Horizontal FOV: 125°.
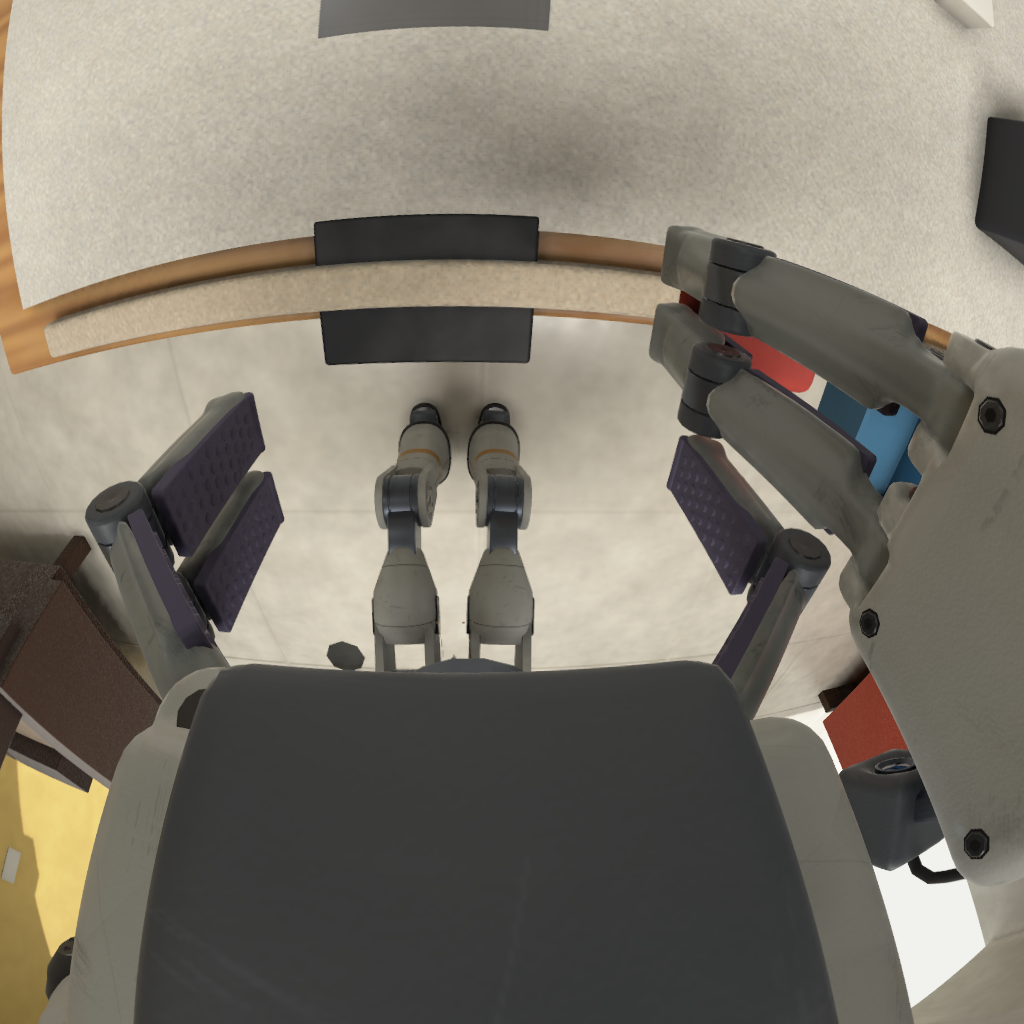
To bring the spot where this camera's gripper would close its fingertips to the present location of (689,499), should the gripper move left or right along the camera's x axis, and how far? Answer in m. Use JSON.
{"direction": "right", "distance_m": 0.061}

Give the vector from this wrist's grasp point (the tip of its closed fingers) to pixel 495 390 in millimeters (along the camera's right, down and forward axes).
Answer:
(-27, -271, 954)

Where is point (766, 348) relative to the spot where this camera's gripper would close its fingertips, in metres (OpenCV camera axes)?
(0.098, -0.040, 0.005)

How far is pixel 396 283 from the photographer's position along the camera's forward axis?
0.256 metres

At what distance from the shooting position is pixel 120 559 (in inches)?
2.51

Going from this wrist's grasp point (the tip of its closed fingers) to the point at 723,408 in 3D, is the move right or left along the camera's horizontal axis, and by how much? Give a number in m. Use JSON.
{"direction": "right", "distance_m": 0.057}

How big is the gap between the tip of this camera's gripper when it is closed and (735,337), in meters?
0.094

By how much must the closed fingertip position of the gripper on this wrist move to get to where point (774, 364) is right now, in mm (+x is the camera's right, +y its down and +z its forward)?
(103, -35, 9)

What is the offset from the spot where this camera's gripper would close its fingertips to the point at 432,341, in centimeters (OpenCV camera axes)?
(-4.0, -9.5, 15.7)

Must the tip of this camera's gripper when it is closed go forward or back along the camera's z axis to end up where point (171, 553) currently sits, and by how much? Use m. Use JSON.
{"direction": "back", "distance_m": 0.048}

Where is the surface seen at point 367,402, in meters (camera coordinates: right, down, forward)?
(-0.349, -0.264, 1.078)

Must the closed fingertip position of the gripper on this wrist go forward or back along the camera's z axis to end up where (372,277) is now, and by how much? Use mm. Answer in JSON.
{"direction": "forward", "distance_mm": 121}

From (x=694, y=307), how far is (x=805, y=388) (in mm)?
55

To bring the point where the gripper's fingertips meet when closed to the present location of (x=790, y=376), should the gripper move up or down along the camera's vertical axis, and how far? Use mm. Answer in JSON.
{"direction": "up", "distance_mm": 33}

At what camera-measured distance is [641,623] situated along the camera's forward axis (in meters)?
1.684

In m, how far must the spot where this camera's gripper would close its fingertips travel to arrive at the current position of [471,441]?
0.956

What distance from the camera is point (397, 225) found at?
239 mm

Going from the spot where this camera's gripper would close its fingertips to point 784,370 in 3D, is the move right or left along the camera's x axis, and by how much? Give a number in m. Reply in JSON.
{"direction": "right", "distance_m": 0.108}
